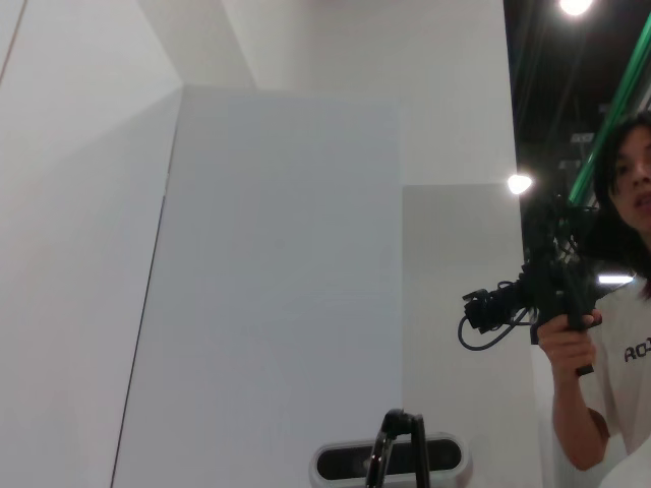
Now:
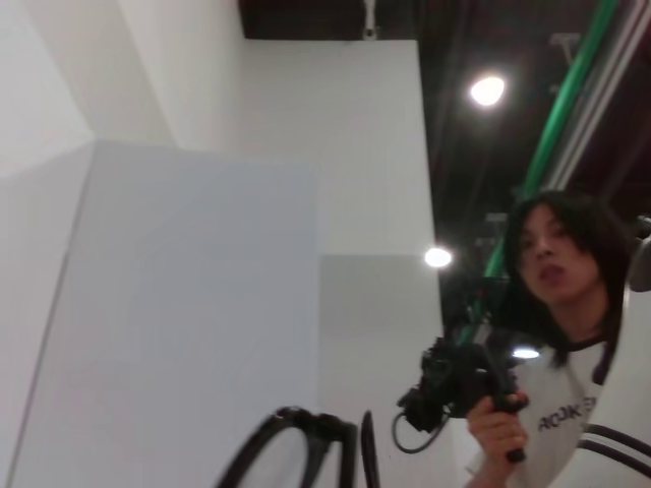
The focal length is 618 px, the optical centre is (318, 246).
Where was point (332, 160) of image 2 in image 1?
[408, 87]
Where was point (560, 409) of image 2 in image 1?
[648, 339]
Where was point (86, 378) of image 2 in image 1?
[192, 313]
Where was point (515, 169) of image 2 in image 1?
[604, 84]
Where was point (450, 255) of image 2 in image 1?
[532, 181]
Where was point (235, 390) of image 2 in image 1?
[327, 324]
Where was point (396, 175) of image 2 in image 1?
[476, 99]
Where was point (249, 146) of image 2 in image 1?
[324, 77]
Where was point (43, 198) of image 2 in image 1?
[142, 147]
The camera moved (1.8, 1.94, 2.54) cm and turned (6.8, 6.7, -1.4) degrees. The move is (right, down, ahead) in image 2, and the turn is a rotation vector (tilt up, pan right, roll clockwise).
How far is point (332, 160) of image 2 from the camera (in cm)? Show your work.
Same point in image 1: (408, 87)
Lens distortion: small
Without the rotation = (408, 87) rotated by (-6.8, -6.7, 1.4) degrees = (337, 166)
Shift in y = 166 − 160 = 6 px, too small to triangulate
Depth ≈ 233.4 cm
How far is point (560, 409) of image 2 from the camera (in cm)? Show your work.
Same point in image 1: (648, 339)
Lens distortion: small
Without the rotation = (648, 339) rotated by (-6.8, -6.7, 1.4) degrees = (564, 416)
Shift in y = 416 − 409 = 7 px, too small to triangulate
Depth ≈ 103.6 cm
